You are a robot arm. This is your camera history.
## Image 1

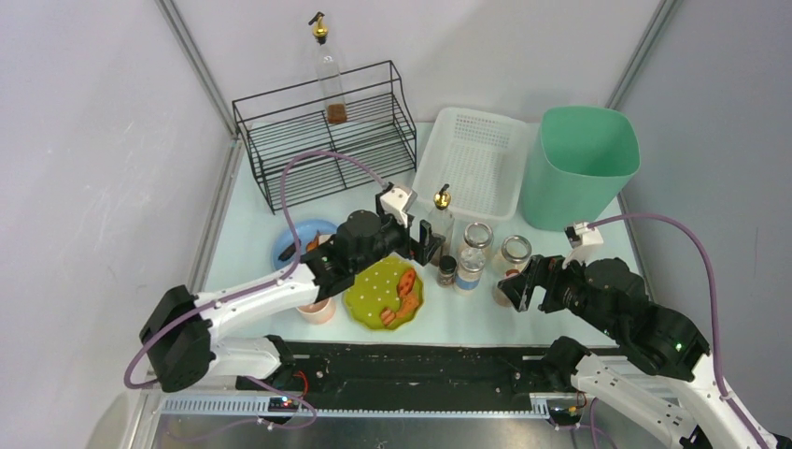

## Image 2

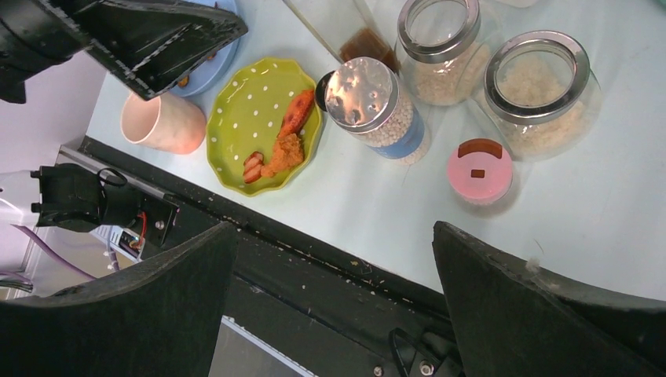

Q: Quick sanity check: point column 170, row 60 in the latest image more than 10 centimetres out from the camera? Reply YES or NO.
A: YES.
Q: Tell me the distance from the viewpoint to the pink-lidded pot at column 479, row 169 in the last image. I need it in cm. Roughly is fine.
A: Close to 25 centimetres.
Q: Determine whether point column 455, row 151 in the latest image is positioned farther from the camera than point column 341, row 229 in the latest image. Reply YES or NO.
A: NO.
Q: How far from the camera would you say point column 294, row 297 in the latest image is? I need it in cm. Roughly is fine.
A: Its depth is about 42 centimetres.
